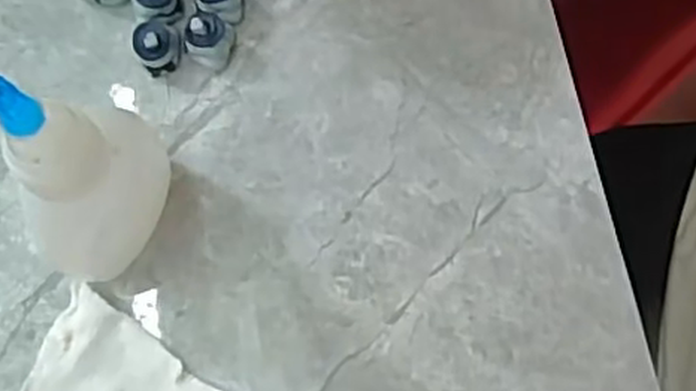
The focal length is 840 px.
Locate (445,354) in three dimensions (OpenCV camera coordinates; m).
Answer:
(0.021, 0.035, 0.192)

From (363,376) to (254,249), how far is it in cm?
3.7

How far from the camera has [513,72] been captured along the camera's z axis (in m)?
0.208

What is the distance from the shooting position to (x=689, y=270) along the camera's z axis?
364 mm

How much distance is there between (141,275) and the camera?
0.631 feet

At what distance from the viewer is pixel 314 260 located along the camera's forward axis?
7.68 inches

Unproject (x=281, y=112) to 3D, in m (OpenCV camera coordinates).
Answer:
(-0.016, -0.020, 0.203)

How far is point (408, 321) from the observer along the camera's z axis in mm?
193

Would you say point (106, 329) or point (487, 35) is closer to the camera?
point (106, 329)

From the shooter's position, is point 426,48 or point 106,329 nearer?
point 106,329

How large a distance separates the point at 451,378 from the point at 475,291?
2.0 centimetres

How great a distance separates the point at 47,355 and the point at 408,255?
85 mm

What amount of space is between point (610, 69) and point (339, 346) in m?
0.449

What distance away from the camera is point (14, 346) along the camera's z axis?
18.7 centimetres

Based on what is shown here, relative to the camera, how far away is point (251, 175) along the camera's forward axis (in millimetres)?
199

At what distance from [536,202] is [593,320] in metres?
0.029

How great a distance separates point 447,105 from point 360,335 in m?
0.059

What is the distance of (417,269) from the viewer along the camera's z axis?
0.196 m

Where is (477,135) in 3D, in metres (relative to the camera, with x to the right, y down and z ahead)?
(0.031, -0.015, 0.204)

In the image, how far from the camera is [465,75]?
207 millimetres
